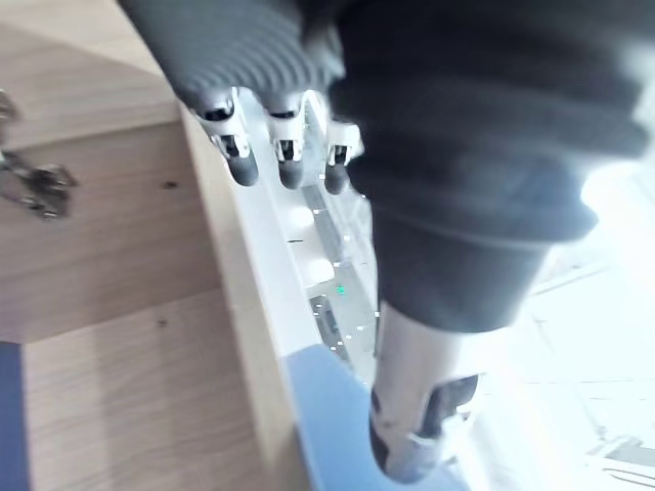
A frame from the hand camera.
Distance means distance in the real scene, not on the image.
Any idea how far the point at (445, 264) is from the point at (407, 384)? 3.8 cm.
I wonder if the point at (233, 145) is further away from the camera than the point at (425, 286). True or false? True.
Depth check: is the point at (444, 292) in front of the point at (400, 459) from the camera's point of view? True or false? True.
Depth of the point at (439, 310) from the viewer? 6.9 cm.
